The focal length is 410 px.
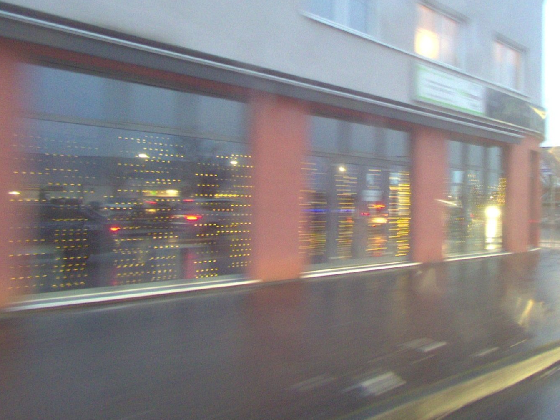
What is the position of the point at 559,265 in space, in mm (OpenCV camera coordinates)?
(6271, 1188, 8790)

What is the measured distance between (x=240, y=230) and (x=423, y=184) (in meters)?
4.28

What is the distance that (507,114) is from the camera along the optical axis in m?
10.4

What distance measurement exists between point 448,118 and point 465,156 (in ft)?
5.23

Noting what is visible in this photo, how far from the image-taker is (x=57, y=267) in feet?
18.4

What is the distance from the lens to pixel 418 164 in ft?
28.6

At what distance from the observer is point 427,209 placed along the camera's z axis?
884 centimetres

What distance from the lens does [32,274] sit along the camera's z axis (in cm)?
504

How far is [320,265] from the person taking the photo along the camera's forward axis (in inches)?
294

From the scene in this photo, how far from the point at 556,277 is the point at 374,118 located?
4413 millimetres

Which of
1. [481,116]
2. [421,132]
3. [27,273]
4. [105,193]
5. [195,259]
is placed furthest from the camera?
[481,116]

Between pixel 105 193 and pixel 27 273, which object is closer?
pixel 27 273

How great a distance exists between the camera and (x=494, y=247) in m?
10.7

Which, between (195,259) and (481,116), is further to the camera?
(481,116)

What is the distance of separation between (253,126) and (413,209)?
13.7 ft

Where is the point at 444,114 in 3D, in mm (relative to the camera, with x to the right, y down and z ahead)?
(3560, -2001, 8659)

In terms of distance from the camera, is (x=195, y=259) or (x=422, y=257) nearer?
(x=195, y=259)

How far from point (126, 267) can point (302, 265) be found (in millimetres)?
2753

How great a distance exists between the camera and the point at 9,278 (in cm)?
490

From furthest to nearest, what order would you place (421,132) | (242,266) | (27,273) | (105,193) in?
(421,132)
(242,266)
(105,193)
(27,273)

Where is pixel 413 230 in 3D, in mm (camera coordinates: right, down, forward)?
(2903, 429, 8809)

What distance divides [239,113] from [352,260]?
337cm

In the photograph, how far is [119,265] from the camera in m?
5.60
